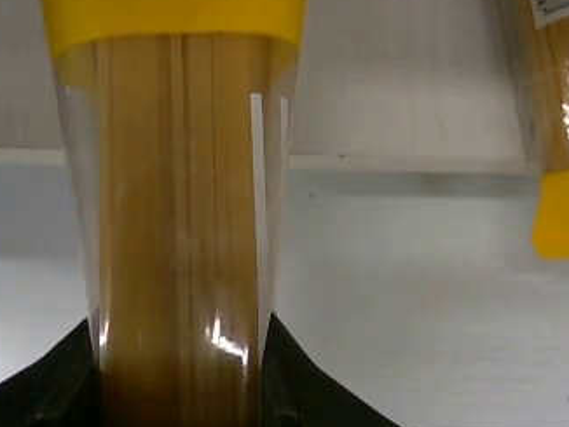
- Point x=222, y=223 is how far from the camera?
- 116 mm
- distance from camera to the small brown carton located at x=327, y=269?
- not in frame
- Where along the depth axis is point x=440, y=14, counting from the camera?
- 235 mm
- From where this photo was taken, how far away is the long narrow yellow-orange spaghetti bag located at x=177, y=169?
- 114 mm
